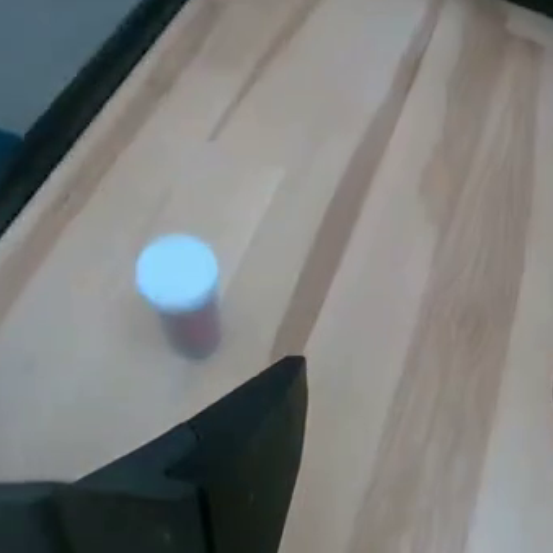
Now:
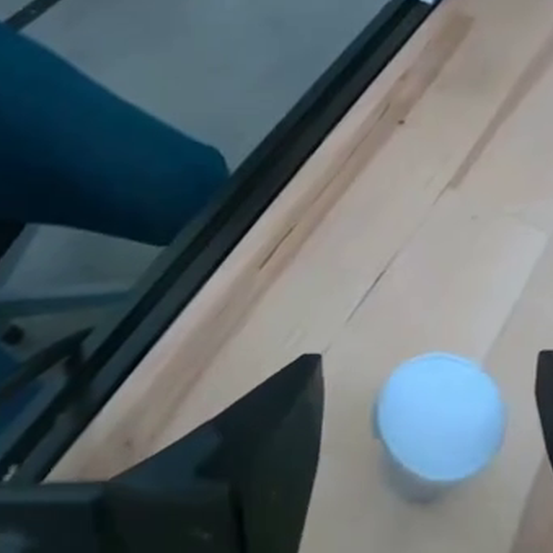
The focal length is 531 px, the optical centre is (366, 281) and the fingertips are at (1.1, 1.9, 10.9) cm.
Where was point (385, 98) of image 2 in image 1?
[154, 71]
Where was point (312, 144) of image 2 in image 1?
[93, 109]
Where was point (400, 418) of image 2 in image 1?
[153, 279]
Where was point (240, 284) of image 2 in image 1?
[41, 225]
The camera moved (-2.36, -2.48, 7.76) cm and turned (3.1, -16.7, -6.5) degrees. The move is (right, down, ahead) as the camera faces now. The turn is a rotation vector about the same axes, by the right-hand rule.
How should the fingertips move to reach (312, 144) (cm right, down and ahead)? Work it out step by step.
Match in image 1: (93, 109)
Lens distortion: small, but there's too little parallax to triangulate reliably
Estimated depth ≈ 21.8 cm
Right of the camera = (x − centre x) × depth / focal length = (312 − 366) × 21.8 / 531 = -2.2 cm
Down from the camera = (y − centre y) × depth / focal length = (144 − 281) × 21.8 / 531 = -5.6 cm
From the fingertips = (right, down, depth) − fingertips = (-2.2, -5.6, 21.8) − (1.1, 1.9, 10.9) = (-3.3, -7.5, 10.9) cm
Between the fingers? no
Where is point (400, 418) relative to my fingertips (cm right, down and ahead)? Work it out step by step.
Match in image 1: (153, 279)
Lens distortion: small
With the camera's turn undone = (153, 279) rotated by (-3.1, 16.7, 6.5) degrees = (318, 293)
Shift in y = 293 − 418 = -125 px
Pixels from centre = 293 − 281 = 12 px
Depth = (focal length × move down − pixels from centre × move ahead) / shift = (531 × (-2.48) − 12 × 7.76) / (-125) = (-1316.88 − 93.12) / (-125) = -1410 / (-125) = 11.3 cm
Right of the camera = (x − centre x) × depth / focal length = (400 − 366) × 11.3 / 531 = 0.7 cm
Down from the camera = (y − centre y) × depth / focal length = (418 − 281) × 11.3 / 531 = 2.9 cm
From the fingertips = (right, down, depth) − fingertips = (0.7, 2.9, 11.3) − (1.1, 1.9, 10.9) = (-0.4, 1.0, 0.4) cm
Between the fingers? maybe
